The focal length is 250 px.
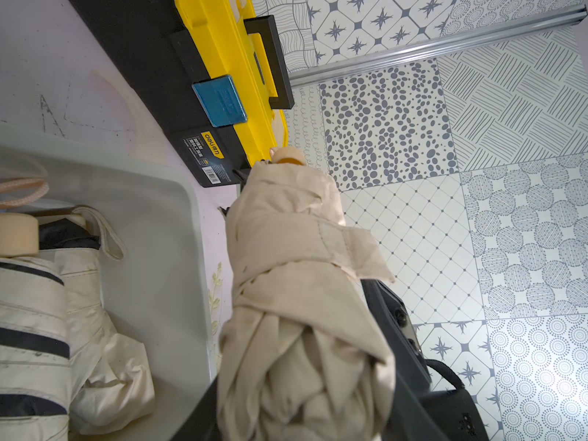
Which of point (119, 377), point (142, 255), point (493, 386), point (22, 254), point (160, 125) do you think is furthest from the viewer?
point (493, 386)

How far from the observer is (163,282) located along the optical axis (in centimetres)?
24.3

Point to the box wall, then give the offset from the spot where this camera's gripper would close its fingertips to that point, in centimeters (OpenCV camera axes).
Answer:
(157,236), offset (-13.4, -3.4, 14.7)

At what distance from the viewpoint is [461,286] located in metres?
0.614

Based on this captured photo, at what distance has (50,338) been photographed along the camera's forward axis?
0.472 ft

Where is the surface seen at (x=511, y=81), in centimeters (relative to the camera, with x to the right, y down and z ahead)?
(58.0, -34.6, 62.0)

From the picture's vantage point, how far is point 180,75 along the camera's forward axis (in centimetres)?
34.4

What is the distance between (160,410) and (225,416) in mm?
223

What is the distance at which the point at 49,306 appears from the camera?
0.147 metres

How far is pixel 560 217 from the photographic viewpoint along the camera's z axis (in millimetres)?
570

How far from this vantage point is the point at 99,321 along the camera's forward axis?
225 millimetres

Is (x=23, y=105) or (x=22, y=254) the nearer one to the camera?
(x=22, y=254)

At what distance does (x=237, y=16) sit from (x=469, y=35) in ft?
2.174

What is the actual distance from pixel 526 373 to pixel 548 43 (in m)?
0.788

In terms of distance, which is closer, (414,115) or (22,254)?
(22,254)

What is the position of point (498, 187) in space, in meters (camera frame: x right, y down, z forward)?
(0.528, -0.079, 0.607)

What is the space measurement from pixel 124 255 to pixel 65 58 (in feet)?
0.753

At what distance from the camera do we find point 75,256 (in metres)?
0.215
